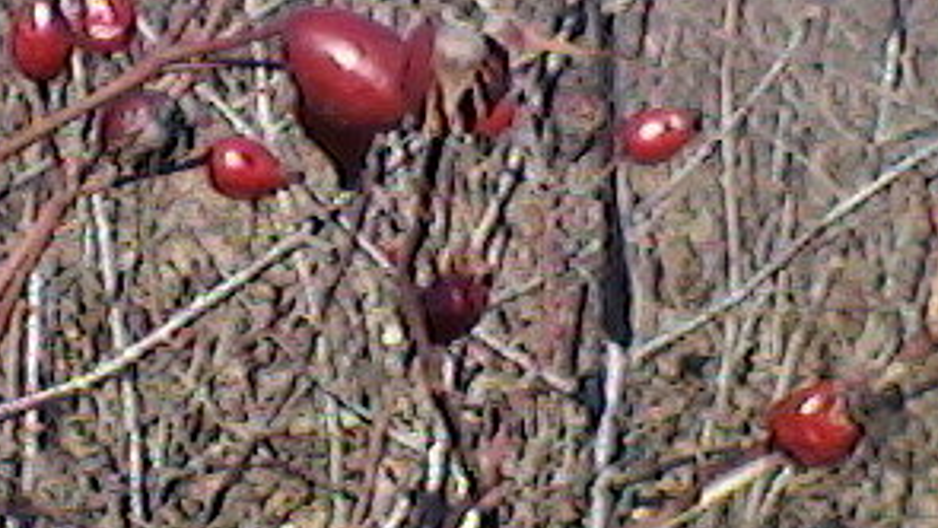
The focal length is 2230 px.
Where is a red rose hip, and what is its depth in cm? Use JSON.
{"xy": [348, 68], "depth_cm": 20.7}
